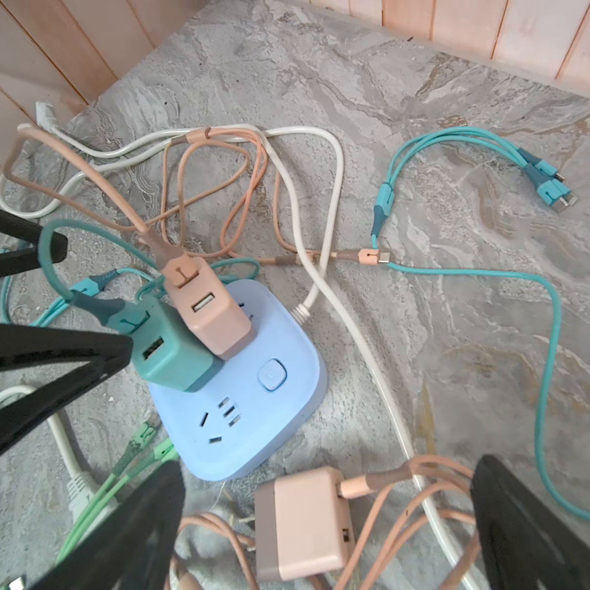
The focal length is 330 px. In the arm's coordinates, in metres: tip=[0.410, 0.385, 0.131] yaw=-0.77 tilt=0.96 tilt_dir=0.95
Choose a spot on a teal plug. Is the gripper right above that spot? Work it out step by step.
Teal plug: pixel (168, 352)
Where the gripper would land: (358, 472)
Error right in the picture ≈ -0.083 m
Error up in the picture ≈ 0.051 m
Picture right, in the arm's axes = (cos(yaw), sin(yaw)) = (cos(-0.77), sin(-0.77)) = (0.718, -0.696)
Picture up, in the arm's axes = (-sin(yaw), cos(yaw)) = (0.696, 0.718)
Move = error right × picture right + error up × picture up = -0.083 × (0.718, -0.696) + 0.051 × (0.696, 0.718) = (-0.024, 0.094) m
Target = tip + move = (0.410, 0.385) + (-0.024, 0.094) = (0.386, 0.479) m
Length of the move = √((-0.024)² + 0.094²) = 0.097 m
Lined up (within 0.02 m)? 0.097 ≥ 0.02, so no
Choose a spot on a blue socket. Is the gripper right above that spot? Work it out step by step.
Blue socket: pixel (261, 408)
Where the gripper would land: (358, 472)
Error right in the picture ≈ -0.050 m
Error up in the picture ≈ 0.032 m
Picture right, in the arm's axes = (cos(yaw), sin(yaw)) = (cos(-0.77), sin(-0.77)) = (0.718, -0.696)
Picture up, in the arm's axes = (-sin(yaw), cos(yaw)) = (0.696, 0.718)
Move = error right × picture right + error up × picture up = -0.050 × (0.718, -0.696) + 0.032 × (0.696, 0.718) = (-0.014, 0.058) m
Target = tip + move = (0.410, 0.385) + (-0.014, 0.058) = (0.396, 0.443) m
Length of the move = √((-0.014)² + 0.058²) = 0.060 m
Lined up (within 0.02 m)? 0.060 ≥ 0.02, so no
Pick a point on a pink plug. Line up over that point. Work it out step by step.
Pink plug: pixel (209, 316)
Where the gripper would land: (358, 472)
Error right in the picture ≈ -0.063 m
Error up in the picture ≈ 0.067 m
Picture right, in the arm's axes = (cos(yaw), sin(yaw)) = (cos(-0.77), sin(-0.77)) = (0.718, -0.696)
Picture up, in the arm's axes = (-sin(yaw), cos(yaw)) = (0.696, 0.718)
Move = error right × picture right + error up × picture up = -0.063 × (0.718, -0.696) + 0.067 × (0.696, 0.718) = (0.001, 0.092) m
Target = tip + move = (0.410, 0.385) + (0.001, 0.092) = (0.411, 0.477) m
Length of the move = √(0.001² + 0.092²) = 0.092 m
Lined up to begin with (within 0.02 m)? 0.092 ≥ 0.02, so no
